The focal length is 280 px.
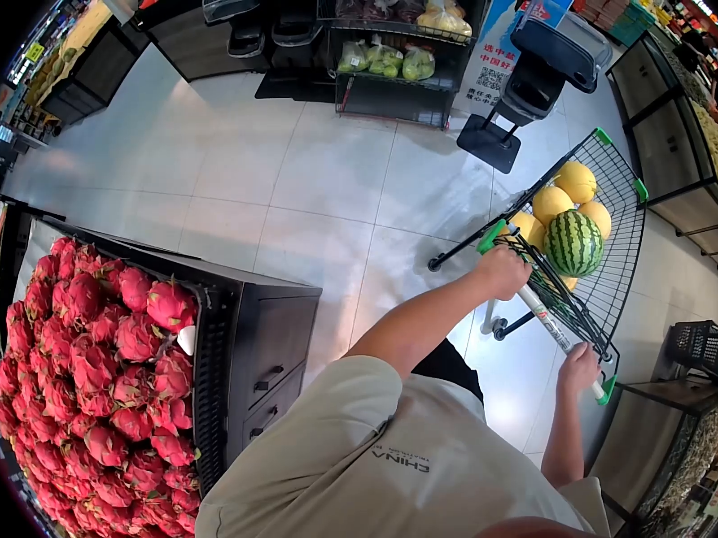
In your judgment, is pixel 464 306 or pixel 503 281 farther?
pixel 503 281

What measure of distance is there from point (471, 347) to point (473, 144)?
3.549ft

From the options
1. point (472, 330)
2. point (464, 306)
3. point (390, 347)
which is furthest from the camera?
point (472, 330)

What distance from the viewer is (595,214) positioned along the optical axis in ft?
2.33

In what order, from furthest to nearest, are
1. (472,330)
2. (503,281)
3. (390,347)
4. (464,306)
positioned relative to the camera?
(472,330), (503,281), (464,306), (390,347)

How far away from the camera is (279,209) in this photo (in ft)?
4.44

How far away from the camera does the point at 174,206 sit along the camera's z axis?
1424 millimetres

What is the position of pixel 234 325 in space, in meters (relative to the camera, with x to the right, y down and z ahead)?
(-0.273, 0.122, 0.552)

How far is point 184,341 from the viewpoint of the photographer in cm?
42.9

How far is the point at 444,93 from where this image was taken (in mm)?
1273

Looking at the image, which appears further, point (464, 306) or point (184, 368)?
point (184, 368)

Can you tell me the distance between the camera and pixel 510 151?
1.24 meters

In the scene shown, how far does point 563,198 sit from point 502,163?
1.973ft

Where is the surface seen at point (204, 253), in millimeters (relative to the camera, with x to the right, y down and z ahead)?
(-844, -89, 1332)

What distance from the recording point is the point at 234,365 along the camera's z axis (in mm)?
580

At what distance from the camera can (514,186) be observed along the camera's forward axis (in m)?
1.25

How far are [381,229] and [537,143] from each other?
1051 millimetres

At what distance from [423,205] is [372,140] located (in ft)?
1.44

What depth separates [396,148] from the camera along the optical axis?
52.47 inches

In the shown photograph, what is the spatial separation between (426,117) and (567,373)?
136.1 cm

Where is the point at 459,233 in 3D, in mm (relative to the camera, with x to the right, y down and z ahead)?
(490, -177, 1278)

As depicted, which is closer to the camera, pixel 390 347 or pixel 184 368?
pixel 390 347

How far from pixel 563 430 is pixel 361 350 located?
41.0cm
